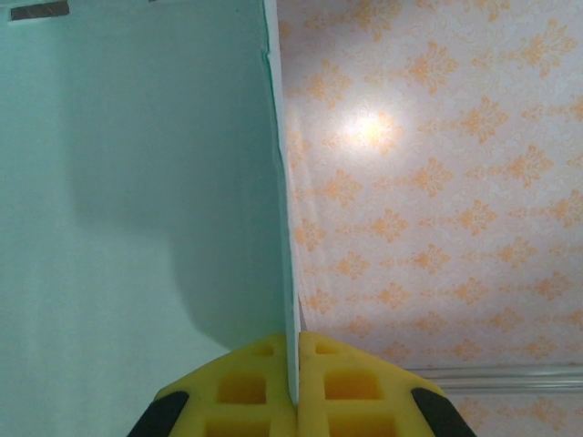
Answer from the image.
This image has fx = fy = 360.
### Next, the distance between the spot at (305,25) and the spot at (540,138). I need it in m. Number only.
0.324

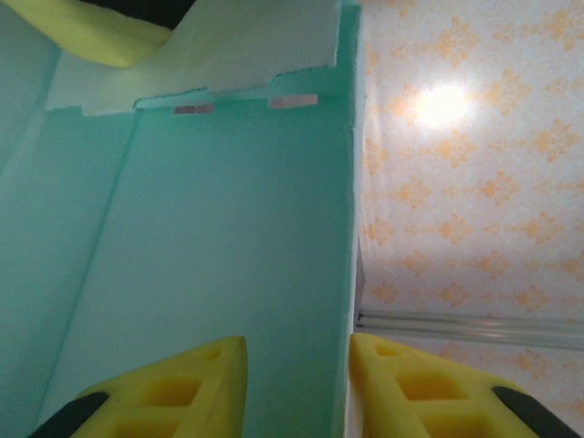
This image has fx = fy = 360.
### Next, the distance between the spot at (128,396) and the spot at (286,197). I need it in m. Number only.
0.103

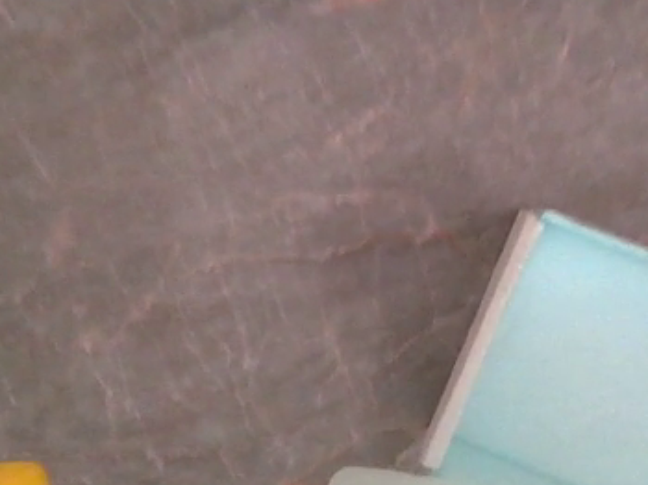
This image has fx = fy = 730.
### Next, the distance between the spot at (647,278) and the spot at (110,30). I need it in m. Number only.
0.245

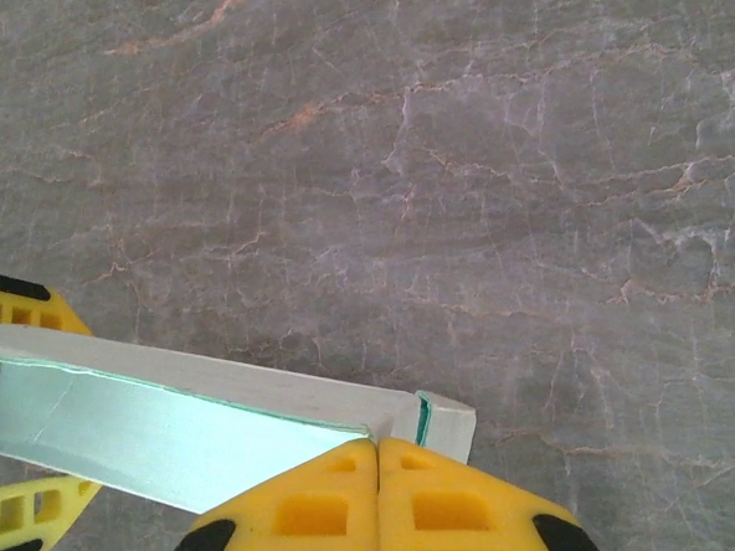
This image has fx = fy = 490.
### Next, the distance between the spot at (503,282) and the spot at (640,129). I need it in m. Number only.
0.092

